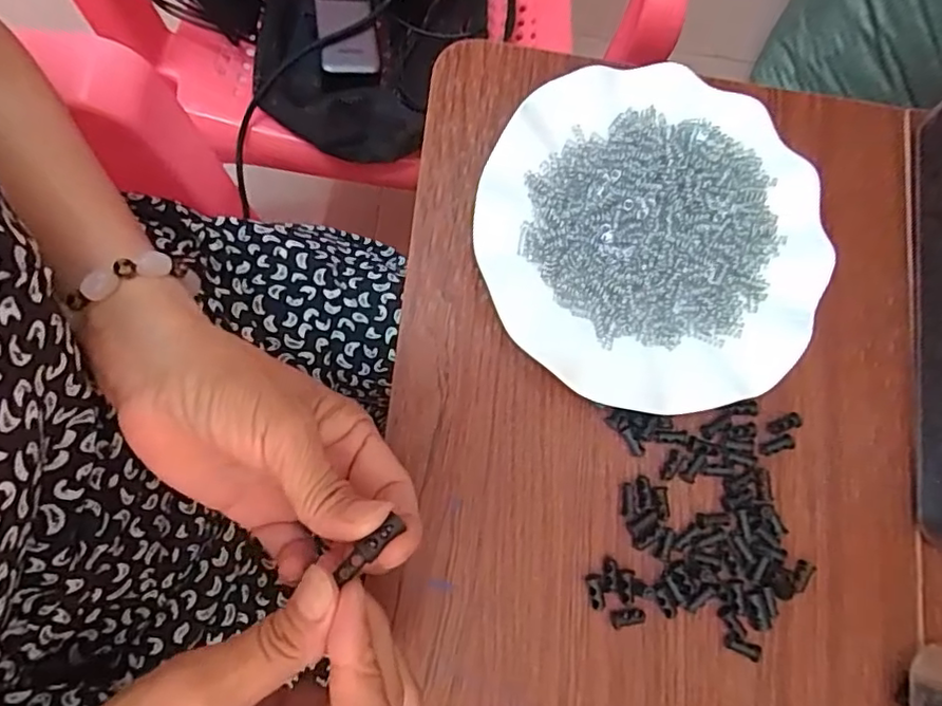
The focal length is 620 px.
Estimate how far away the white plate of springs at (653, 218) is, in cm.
33.5
